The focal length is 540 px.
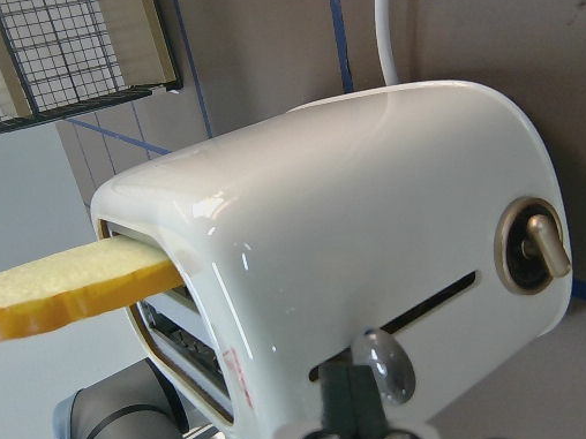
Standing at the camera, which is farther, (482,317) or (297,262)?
(482,317)

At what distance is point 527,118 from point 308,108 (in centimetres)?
13.0

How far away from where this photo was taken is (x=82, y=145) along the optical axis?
1.157m

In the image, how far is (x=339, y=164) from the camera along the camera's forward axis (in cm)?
19.6

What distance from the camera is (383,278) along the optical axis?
0.181m

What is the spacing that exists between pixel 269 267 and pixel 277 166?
0.044 m

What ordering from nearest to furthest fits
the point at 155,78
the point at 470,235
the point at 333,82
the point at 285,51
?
the point at 470,235
the point at 333,82
the point at 285,51
the point at 155,78

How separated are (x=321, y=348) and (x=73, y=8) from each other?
2.087ft

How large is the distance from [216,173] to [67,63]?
0.553m

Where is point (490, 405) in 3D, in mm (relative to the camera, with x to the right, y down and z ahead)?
(125, 117, 339)

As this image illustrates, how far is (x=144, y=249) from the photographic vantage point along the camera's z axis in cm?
25.2

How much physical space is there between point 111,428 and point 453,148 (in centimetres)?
56.0

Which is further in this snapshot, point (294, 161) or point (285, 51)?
point (285, 51)

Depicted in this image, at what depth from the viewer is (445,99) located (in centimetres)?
23.1

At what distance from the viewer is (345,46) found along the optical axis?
1.070 feet

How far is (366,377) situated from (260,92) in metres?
0.328

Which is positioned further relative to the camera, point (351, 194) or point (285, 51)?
point (285, 51)

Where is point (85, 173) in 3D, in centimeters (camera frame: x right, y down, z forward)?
(-47.5, -10.6, 124.3)

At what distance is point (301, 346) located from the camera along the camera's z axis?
170 millimetres

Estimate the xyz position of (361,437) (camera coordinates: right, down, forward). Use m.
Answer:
(0.015, 0.049, 0.121)

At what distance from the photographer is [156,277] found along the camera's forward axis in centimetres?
22.6

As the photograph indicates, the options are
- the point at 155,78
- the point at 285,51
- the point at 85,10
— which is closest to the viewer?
the point at 285,51

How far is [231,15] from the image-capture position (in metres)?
0.428
